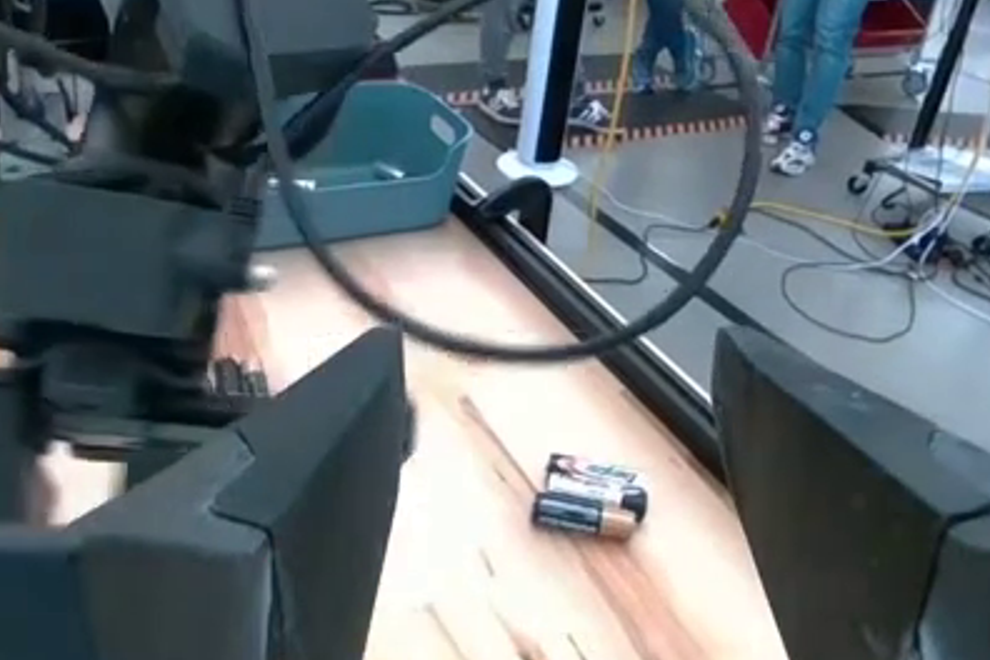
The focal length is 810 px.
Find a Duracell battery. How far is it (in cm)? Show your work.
Location: (563, 511)
Endpoints: (533, 507), (637, 524)
Span in pixels = √((637 - 533)² + (524 - 507)²) = 105 px
True span ≈ 4.9 cm
Depth = focal length × true span / span in pixels = 810 × 4.9 / 105 = 37.8 cm
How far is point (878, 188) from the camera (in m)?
3.135
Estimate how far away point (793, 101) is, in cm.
345.1
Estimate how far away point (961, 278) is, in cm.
256.4
